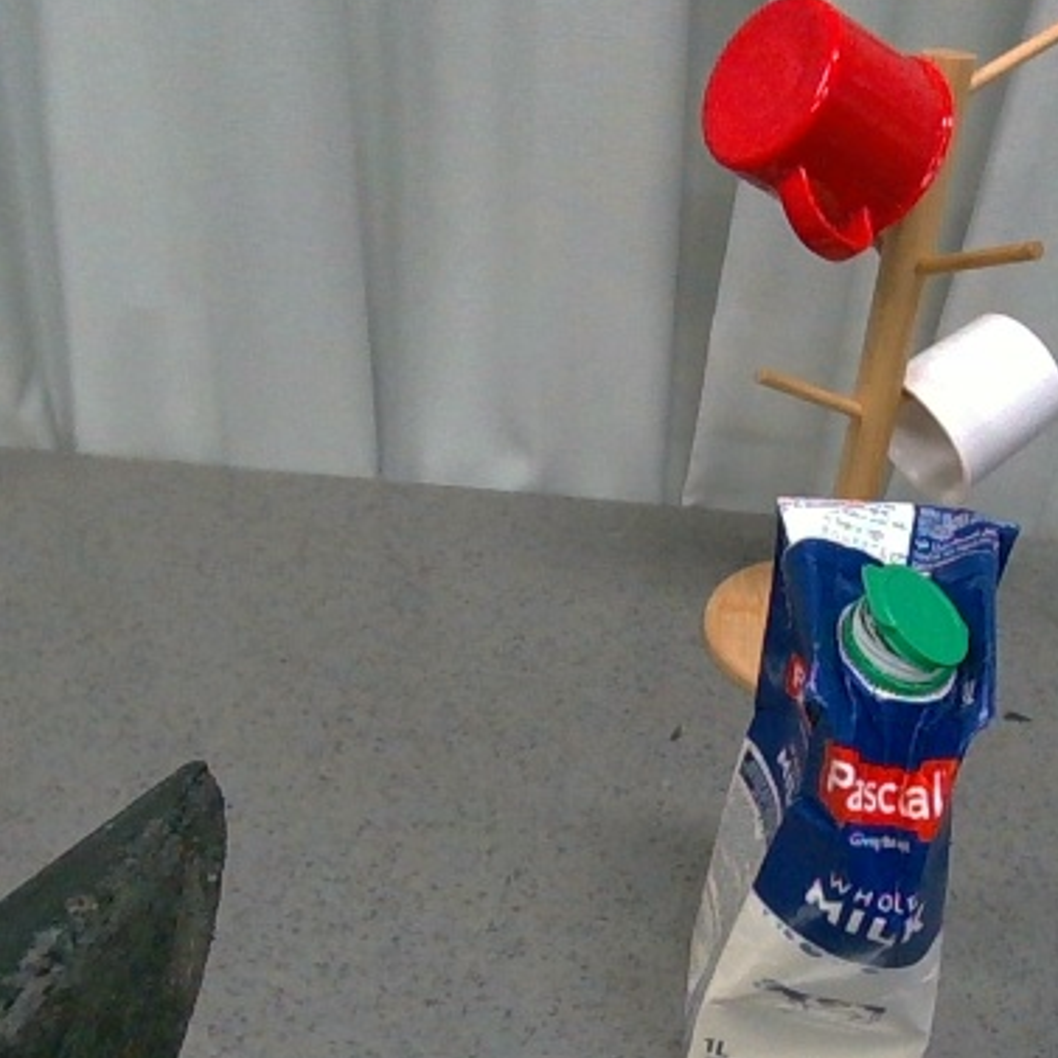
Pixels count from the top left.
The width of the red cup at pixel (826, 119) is 9cm.
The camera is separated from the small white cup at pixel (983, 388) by 51cm.
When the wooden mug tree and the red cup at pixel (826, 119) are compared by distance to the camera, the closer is the red cup.
